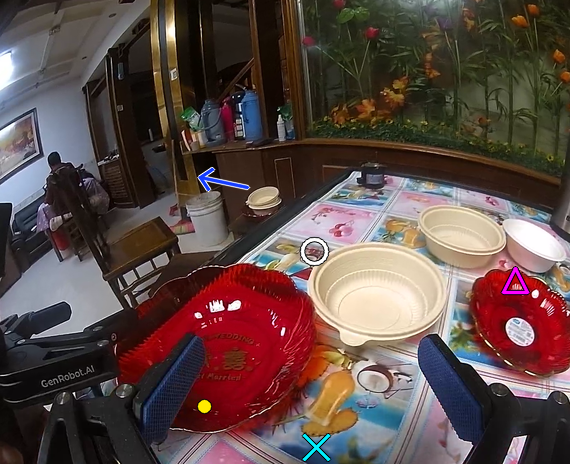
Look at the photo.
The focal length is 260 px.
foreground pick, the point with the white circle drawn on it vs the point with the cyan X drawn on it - The point with the cyan X drawn on it.
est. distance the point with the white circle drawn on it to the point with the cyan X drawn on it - 281 millimetres.
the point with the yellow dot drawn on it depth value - 184 millimetres.
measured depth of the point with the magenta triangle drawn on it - 226 millimetres.
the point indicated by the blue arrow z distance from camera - 2119 millimetres.
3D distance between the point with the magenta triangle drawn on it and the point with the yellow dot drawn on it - 386 millimetres.
